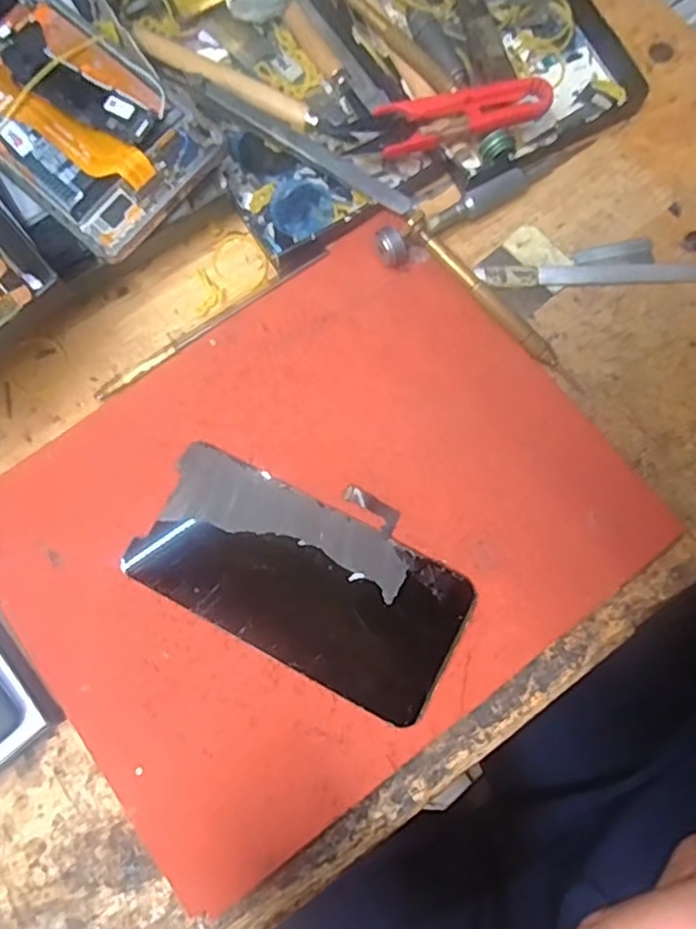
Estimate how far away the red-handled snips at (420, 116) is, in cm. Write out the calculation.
Endpoints: (338, 139), (550, 84)
True size ≈ 10.5 cm
Size in pixels = √((550 − 338)² + (139 − 84)²) = 219 px
Focal length ≈ 640 px
Distance = focal length × true size / size in pixels = 640 × 10.5 / 219 = 30.7 cm
